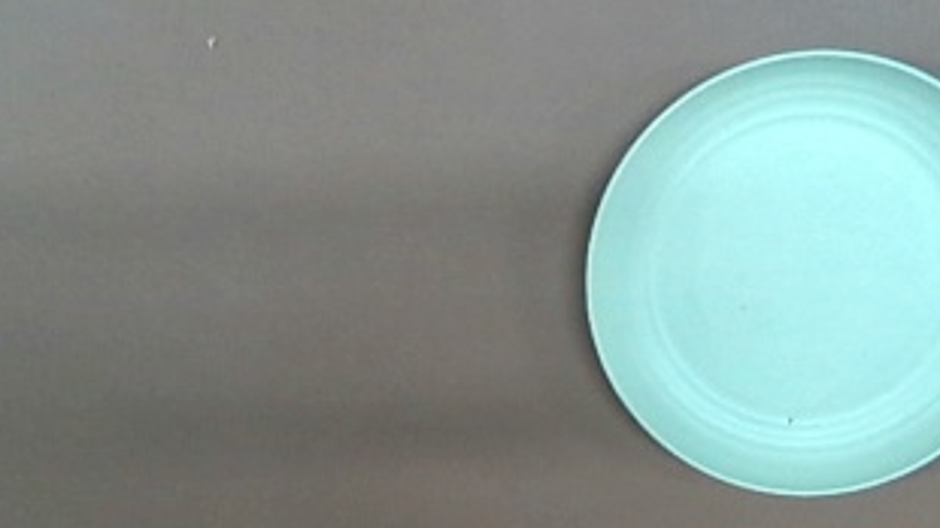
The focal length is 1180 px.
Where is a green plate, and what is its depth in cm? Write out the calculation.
Location: (814, 247)
Opposite edges: (814, 53), (814, 493)
Apparent size = 493 − 53 = 440 px
True size ≈ 22.4 cm
Depth = focal length × true size ÷ apparent size = 1180 × 22.4 ÷ 440 = 60.1 cm
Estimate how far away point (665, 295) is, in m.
0.61
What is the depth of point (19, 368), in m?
0.67
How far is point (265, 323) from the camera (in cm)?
64.3
